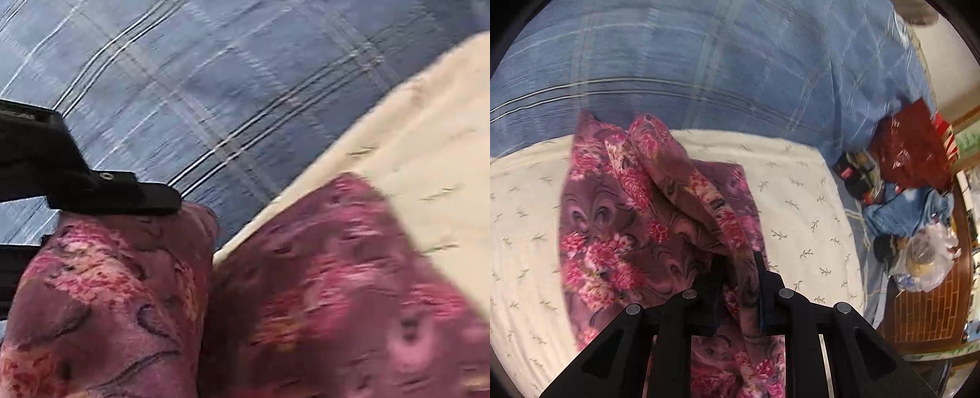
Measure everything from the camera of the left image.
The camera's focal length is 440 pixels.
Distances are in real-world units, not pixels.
Query: Measure how far the spot at column 232, row 46 and the spot at column 458, row 112 are from each other.
Result: 0.202 m
Query: how far away is the spot at column 485, row 34 from the spot at column 115, row 133
Result: 0.377 m
Query: how far the spot at column 44, row 170 from the spot at column 18, row 27
Result: 0.381 m
